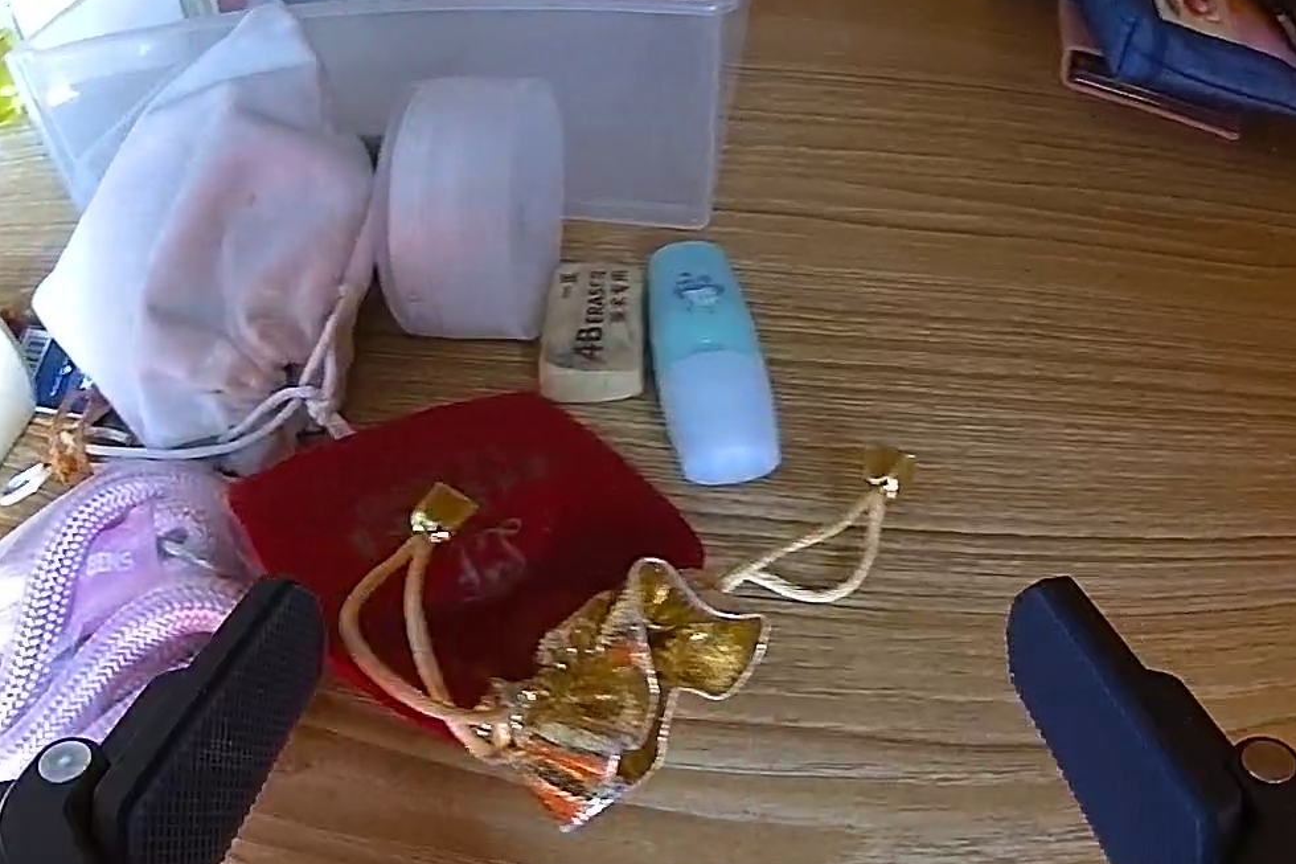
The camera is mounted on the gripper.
To place the white drawstring bag at pixel (214, 261) at the white round case at pixel (472, 221), the robot would have to move it horizontally to the right in the image.
In image terms, the vertical direction the light blue tube must move to reach the white round case at pixel (472, 221) is up.
If the light blue tube were picked up and set down at the white round case at pixel (472, 221), it would have traveled across the image to the left.
To place the eraser at the white drawstring bag at pixel (214, 261), the robot would have to move it horizontally to the left in the image.
